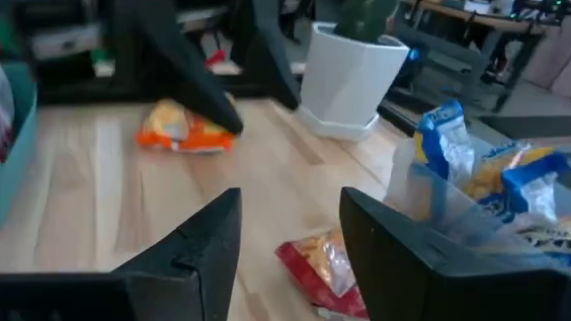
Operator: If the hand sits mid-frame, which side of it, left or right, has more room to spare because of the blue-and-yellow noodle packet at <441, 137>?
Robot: left
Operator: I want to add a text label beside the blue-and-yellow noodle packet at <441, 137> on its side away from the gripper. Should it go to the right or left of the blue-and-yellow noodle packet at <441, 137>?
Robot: right
